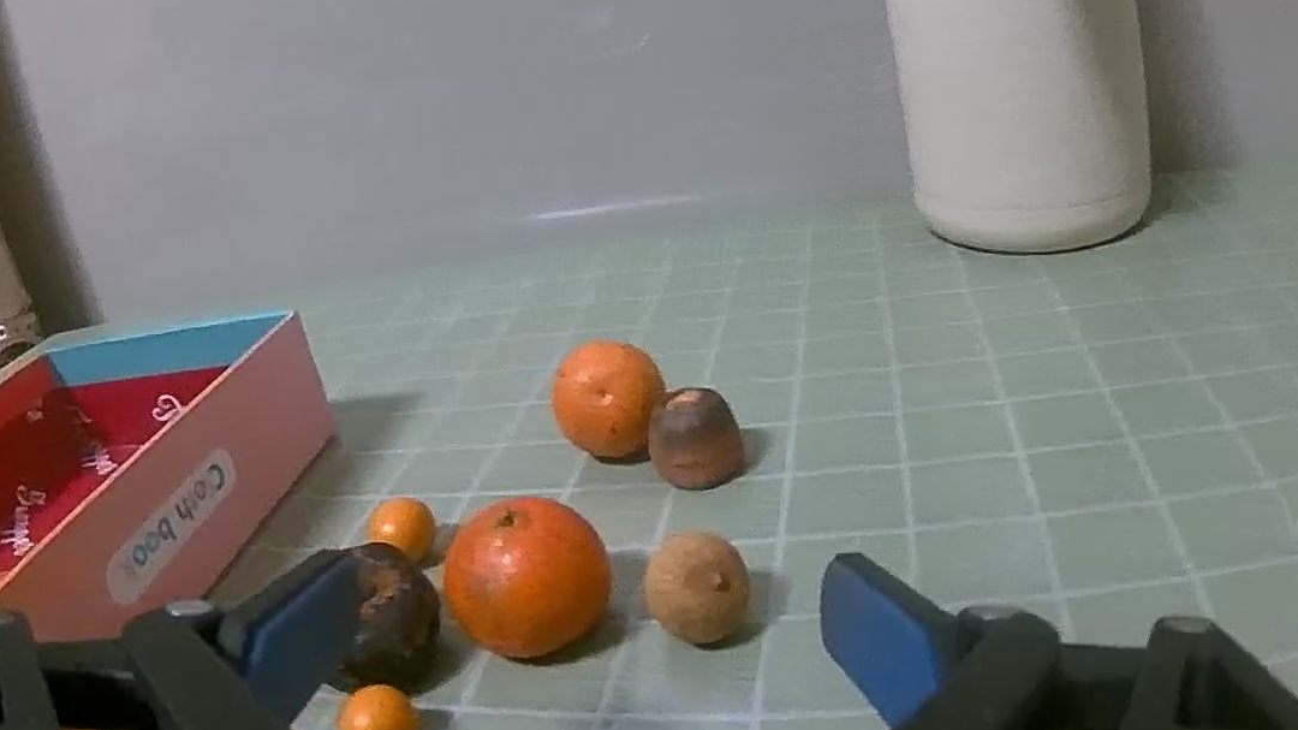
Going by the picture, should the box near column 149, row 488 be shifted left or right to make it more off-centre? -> left
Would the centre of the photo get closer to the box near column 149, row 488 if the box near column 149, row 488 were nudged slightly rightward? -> yes
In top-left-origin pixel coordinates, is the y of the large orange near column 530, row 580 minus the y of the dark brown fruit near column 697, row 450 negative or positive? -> positive
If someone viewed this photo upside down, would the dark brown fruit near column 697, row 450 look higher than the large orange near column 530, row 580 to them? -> no
